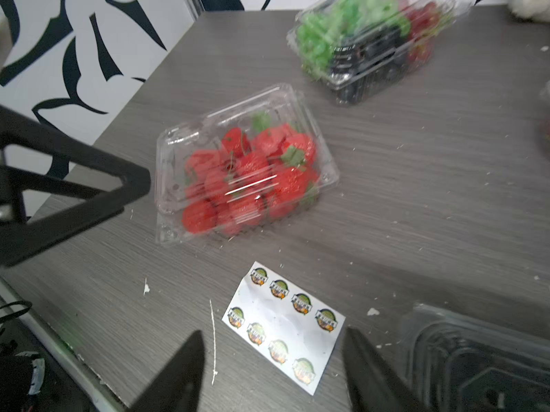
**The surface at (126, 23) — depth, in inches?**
I'd say 21.4 inches.

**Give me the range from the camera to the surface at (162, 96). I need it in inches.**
Somewhere near 19.7 inches.

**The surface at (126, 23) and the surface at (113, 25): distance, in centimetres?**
Estimated: 3.2 centimetres.

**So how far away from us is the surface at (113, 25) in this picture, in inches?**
Depth: 20.7 inches.

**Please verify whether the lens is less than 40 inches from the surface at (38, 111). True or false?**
True.

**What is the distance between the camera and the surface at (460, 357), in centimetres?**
Roughly 19.4 centimetres from the viewpoint.

